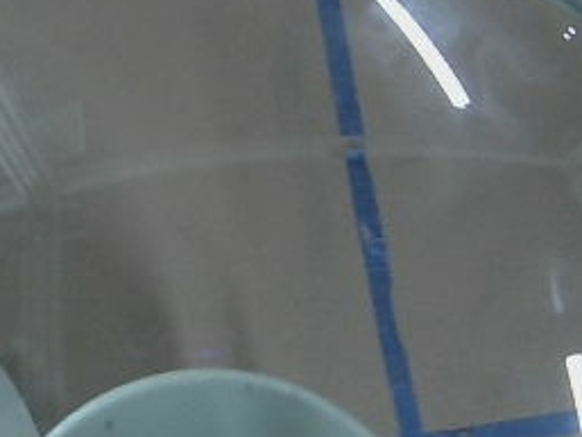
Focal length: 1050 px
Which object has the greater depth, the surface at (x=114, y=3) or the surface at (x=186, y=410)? the surface at (x=114, y=3)
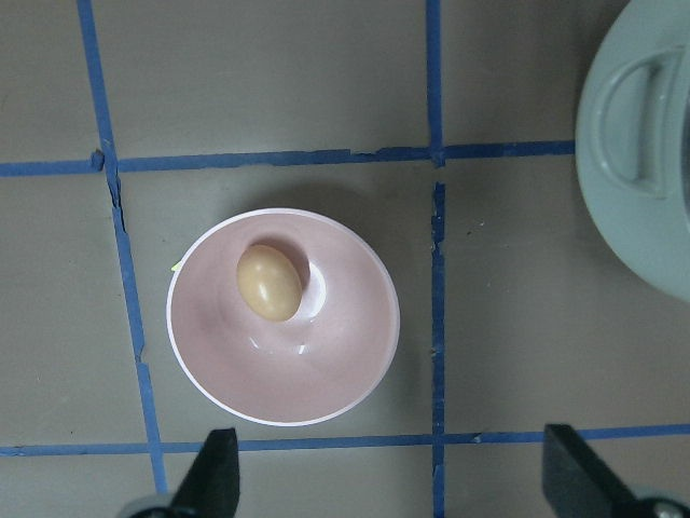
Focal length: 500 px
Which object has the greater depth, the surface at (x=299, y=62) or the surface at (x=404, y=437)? the surface at (x=404, y=437)
